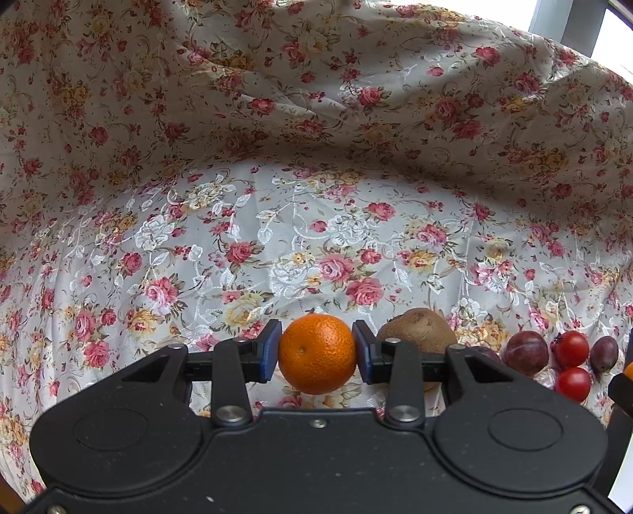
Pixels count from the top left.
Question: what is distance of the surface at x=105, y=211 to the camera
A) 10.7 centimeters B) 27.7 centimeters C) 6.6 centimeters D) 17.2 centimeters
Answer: B) 27.7 centimeters

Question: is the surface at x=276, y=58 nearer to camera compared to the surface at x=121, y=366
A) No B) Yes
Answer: A) No

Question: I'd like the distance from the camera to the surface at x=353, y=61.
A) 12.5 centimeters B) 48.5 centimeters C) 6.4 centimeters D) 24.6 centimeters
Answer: D) 24.6 centimeters

